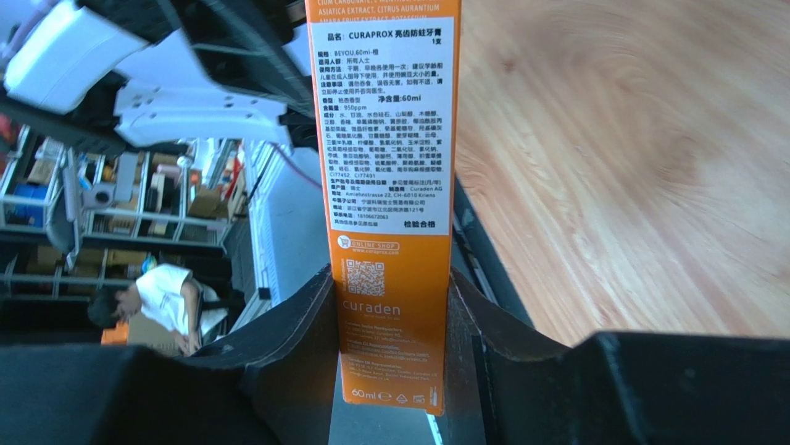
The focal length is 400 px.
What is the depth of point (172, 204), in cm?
371.3
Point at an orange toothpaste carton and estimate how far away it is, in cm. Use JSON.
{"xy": [382, 41], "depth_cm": 9.4}
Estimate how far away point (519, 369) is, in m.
0.043
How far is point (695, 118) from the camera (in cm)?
26.7
